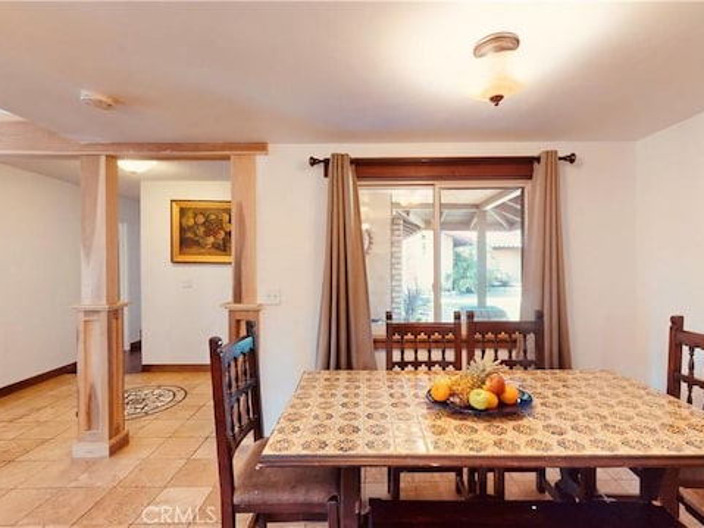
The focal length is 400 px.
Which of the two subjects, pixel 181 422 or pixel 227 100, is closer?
pixel 227 100

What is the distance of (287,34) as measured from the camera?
1445 millimetres

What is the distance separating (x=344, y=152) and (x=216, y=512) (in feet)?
7.39

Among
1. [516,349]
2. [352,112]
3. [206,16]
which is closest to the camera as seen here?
[206,16]

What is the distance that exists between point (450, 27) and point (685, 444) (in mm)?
1542

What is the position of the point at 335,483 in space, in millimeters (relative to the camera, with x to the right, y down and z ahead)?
(-58, 812, 1489)

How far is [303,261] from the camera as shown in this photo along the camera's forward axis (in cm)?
279

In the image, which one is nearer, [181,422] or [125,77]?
[125,77]

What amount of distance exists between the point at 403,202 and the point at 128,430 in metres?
2.71

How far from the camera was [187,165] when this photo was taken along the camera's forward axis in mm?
3714

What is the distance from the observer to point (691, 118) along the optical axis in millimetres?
2240

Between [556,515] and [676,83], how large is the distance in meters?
1.95

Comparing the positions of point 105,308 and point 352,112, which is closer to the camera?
point 352,112

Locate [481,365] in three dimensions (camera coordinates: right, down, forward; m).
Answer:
(0.50, 0.39, 1.53)

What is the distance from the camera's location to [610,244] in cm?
271

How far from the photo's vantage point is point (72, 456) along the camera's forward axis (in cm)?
273

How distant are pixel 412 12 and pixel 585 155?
198 centimetres

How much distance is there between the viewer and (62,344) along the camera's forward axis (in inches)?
183

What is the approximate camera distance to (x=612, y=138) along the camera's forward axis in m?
2.64

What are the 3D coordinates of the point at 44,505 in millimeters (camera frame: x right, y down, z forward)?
(-1647, 1295, 2203)

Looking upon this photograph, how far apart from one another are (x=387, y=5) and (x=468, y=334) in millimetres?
1591

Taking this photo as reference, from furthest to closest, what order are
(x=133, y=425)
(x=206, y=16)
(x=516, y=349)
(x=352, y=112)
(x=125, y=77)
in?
(x=133, y=425) → (x=516, y=349) → (x=352, y=112) → (x=125, y=77) → (x=206, y=16)

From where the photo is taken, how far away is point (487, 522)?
1.40m
